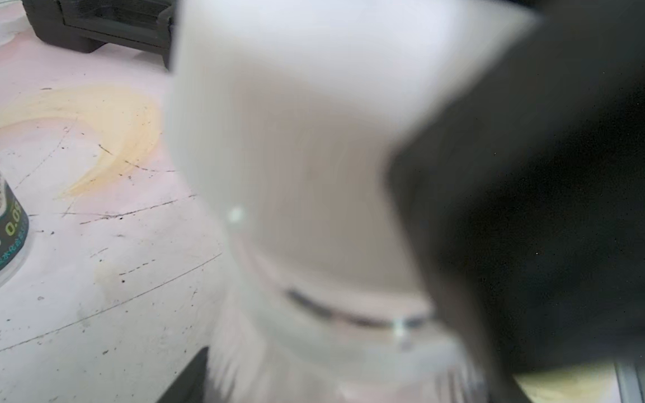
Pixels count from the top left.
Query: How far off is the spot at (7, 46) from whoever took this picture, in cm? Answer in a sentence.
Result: The distance between the lens and the spot at (7, 46) is 42.0 centimetres.
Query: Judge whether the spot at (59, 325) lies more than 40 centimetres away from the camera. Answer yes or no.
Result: No.
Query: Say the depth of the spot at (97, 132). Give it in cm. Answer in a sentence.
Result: The z-distance from the camera to the spot at (97, 132) is 34.2 centimetres.
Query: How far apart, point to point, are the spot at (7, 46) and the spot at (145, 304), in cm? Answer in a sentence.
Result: The distance separating the spot at (7, 46) and the spot at (145, 304) is roughly 37.1 centimetres.
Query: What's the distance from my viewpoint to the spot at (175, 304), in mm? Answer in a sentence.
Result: The estimated depth of the spot at (175, 304) from the camera is 247 millimetres.
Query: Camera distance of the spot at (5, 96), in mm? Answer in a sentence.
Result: The spot at (5, 96) sits 365 millimetres from the camera.
